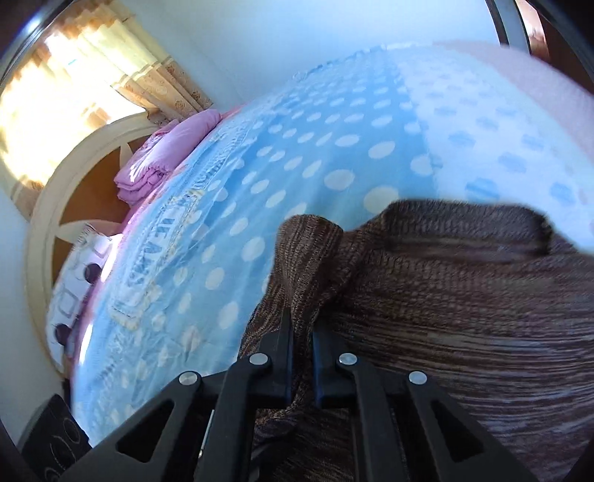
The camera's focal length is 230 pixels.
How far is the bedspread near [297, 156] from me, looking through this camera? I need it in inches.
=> It's 11.8 in away.
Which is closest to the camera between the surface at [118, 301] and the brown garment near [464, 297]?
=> The brown garment near [464, 297], I think.
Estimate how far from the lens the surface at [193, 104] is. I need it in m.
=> Somewhere near 1.268 m.
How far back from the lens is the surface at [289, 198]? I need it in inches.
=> Roughly 9.8 in.
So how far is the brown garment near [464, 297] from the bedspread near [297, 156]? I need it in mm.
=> They're about 275 mm apart.
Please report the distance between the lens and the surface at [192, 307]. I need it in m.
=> Maybe 0.233 m.
